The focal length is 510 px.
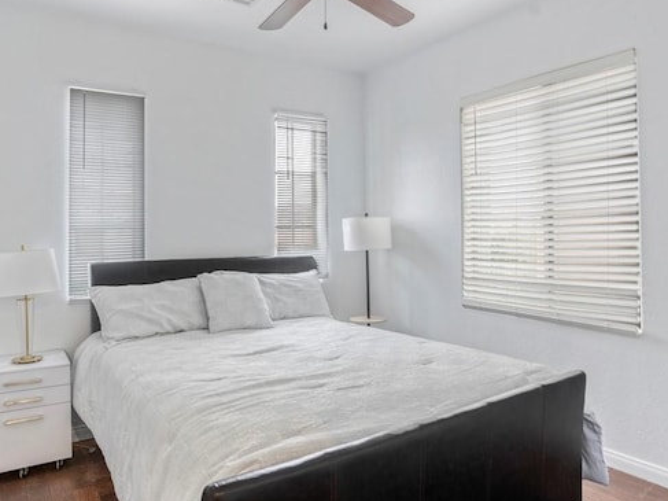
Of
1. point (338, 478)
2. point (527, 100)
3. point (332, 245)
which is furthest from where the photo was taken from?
point (332, 245)

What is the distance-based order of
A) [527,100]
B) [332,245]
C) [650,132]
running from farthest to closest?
[332,245] → [527,100] → [650,132]

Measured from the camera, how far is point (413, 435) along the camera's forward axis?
1602mm

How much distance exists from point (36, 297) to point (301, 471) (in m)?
2.60

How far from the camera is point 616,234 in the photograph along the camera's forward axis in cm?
287

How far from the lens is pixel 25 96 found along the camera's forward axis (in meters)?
3.19

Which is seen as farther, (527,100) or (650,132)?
(527,100)

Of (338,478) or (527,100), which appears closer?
(338,478)

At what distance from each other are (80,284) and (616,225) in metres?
3.34

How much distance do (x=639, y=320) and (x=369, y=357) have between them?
1.50m

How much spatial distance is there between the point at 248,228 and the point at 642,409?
287cm

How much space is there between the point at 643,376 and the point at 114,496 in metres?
2.85

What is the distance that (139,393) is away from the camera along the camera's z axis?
2.14 metres

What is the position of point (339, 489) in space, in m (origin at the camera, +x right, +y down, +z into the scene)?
(0.02, 0.66, 1.45)

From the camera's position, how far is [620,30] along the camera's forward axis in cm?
280

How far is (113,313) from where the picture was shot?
308 centimetres

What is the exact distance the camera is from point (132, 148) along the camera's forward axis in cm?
360

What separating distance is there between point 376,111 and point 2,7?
2878 mm

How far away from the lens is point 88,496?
2634 millimetres

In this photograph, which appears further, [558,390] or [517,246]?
[517,246]

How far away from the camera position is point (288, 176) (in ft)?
14.2

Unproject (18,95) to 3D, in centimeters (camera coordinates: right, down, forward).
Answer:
(-200, -98, 317)

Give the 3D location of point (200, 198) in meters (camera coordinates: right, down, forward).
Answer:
(-1.01, -0.40, 3.84)
